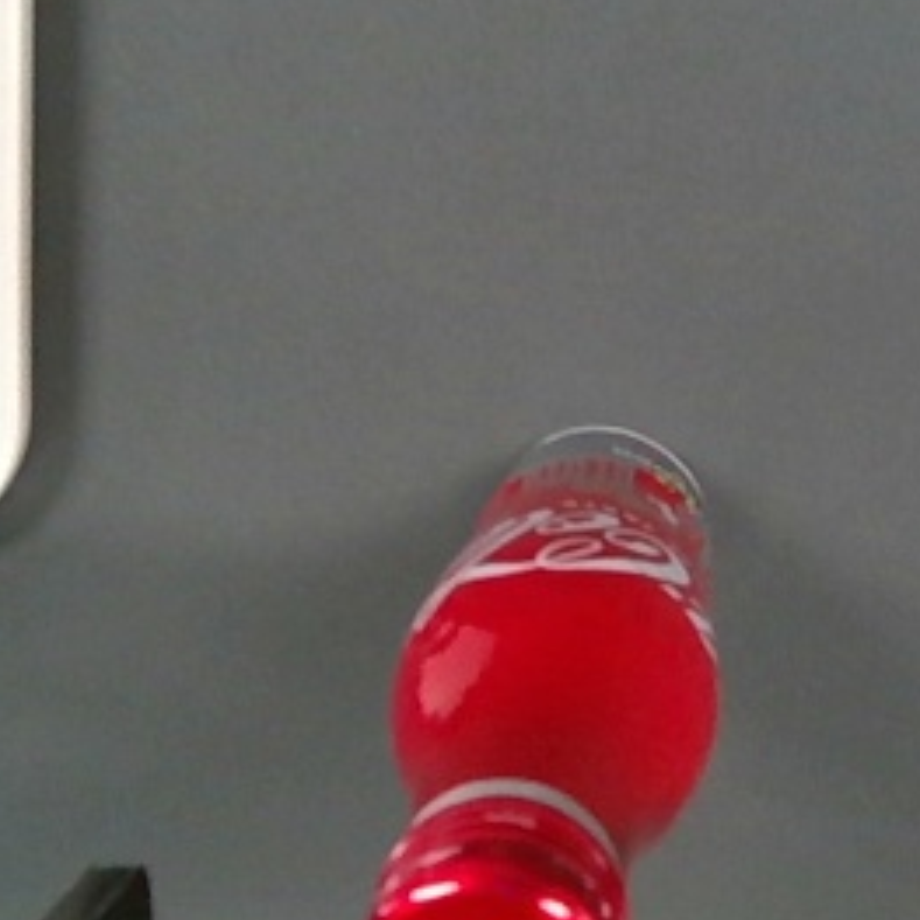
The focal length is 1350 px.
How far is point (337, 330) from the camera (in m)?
0.314
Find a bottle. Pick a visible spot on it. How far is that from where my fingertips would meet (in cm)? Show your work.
Where the fingertips would meet: pixel (536, 891), depth: about 15.5 cm
Bottle: pixel (554, 680), depth: about 19.4 cm
Forward = object depth - fingertip depth = 19.4 - 15.5 = 3.9 cm
Right of the fingertips: about 0.0 cm
Down from the fingertips: about -1.7 cm
Distance = sqrt(forward^2 + right^2 + down^2) = sqrt(3.9^2 + 0.0^2 + (-1.7)^2) = 4.3 cm
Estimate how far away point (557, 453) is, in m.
0.305
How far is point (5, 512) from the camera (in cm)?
32.3
